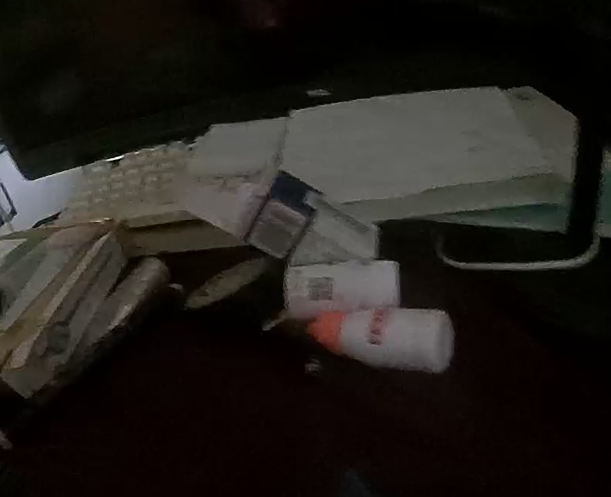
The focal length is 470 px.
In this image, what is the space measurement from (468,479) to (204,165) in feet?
1.020

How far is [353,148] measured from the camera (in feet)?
1.109

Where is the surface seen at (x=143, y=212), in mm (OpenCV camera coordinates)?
(-129, -31, 368)

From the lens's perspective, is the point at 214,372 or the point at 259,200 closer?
the point at 214,372

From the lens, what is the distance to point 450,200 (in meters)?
0.273

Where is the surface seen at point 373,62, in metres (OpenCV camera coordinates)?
(0.065, -0.160, 0.386)

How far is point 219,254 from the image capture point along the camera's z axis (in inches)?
12.84

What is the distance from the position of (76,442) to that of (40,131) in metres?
0.392

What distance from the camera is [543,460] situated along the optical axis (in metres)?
0.151

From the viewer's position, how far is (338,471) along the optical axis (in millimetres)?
164

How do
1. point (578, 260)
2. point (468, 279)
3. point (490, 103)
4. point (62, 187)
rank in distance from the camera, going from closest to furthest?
point (578, 260) < point (468, 279) < point (490, 103) < point (62, 187)

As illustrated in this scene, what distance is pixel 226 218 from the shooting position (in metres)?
0.257

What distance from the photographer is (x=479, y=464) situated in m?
0.156

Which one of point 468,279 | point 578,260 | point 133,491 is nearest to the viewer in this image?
point 133,491

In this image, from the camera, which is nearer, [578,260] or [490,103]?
[578,260]

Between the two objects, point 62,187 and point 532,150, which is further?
point 62,187

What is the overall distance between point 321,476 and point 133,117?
393 mm

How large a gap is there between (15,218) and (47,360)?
3.842 ft

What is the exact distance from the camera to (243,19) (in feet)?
1.231

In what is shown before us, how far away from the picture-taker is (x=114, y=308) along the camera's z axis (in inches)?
10.88

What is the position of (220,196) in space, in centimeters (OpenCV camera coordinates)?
(-4.5, -2.9, 25.3)

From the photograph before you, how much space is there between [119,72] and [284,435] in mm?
376

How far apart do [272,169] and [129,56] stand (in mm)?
183
